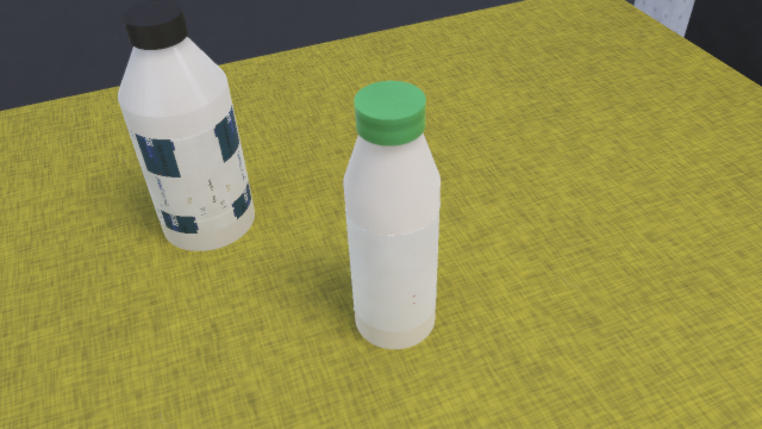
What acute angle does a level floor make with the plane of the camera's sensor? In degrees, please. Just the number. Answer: 48
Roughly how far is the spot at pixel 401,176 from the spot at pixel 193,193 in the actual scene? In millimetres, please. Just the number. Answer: 155
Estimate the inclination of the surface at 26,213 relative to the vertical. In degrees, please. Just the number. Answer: 90
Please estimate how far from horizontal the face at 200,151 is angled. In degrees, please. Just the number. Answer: 90
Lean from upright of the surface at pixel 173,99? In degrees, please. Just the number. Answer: 31
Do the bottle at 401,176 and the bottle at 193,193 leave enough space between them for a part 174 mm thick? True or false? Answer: False.
